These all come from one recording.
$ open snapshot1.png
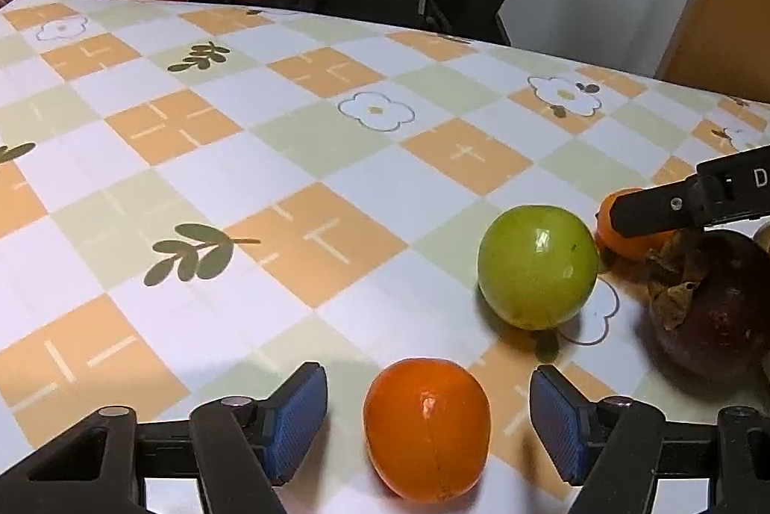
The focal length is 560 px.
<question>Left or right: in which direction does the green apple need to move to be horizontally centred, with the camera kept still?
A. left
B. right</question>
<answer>A. left</answer>
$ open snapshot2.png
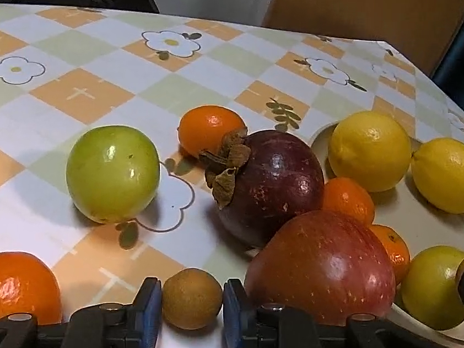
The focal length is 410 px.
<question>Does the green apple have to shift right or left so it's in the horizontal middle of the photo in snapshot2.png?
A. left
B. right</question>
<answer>B. right</answer>
